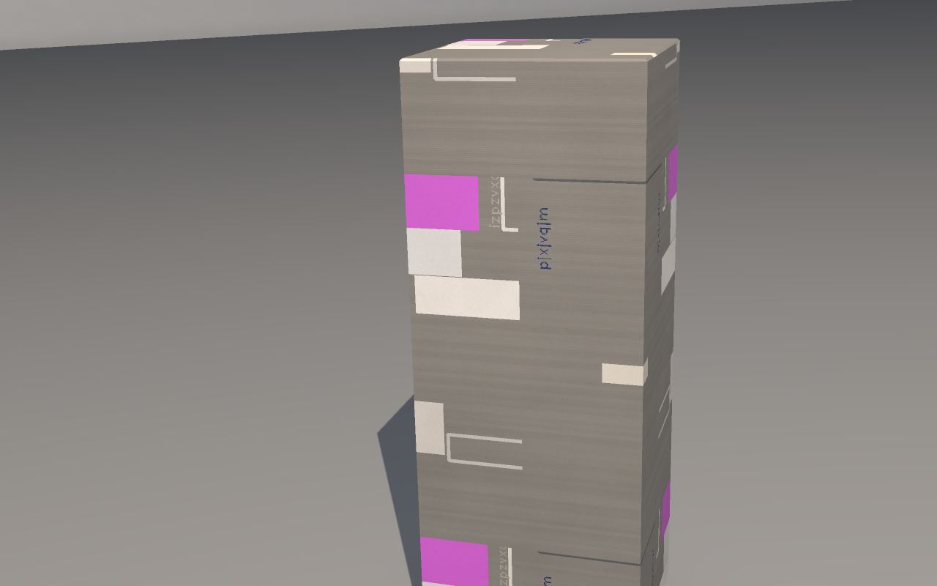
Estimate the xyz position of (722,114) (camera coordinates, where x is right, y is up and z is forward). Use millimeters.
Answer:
(344, 241, 1631)

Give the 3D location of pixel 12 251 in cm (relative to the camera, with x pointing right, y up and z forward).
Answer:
(-38.1, 3.5, 100.7)

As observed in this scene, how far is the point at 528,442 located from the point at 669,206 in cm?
9.5

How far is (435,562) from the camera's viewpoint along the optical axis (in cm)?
42.2

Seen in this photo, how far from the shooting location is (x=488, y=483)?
1.333 feet

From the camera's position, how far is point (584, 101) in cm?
36.0

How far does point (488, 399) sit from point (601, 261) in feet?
0.203

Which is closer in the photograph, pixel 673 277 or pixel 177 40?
pixel 673 277

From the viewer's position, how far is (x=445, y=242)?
15.21 inches

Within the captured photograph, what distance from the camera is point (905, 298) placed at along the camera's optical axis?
0.812 metres

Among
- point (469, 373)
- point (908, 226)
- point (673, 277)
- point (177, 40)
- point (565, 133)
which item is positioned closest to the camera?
point (565, 133)

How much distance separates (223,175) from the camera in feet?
4.293

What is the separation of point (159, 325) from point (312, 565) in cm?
35.4

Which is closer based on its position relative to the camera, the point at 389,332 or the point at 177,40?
the point at 389,332

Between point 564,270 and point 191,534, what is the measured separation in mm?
232

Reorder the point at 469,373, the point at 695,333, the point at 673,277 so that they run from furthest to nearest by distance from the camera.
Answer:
the point at 695,333 → the point at 673,277 → the point at 469,373

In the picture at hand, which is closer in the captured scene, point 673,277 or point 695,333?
point 673,277

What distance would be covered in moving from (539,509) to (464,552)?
0.109 ft

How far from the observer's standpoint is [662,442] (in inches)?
17.08

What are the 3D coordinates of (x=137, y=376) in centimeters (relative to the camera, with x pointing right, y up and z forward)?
(-19.5, -4.9, 70.8)

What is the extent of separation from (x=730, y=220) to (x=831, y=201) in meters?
0.124

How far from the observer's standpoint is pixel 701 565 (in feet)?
1.574

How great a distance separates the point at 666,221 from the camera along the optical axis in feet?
1.342
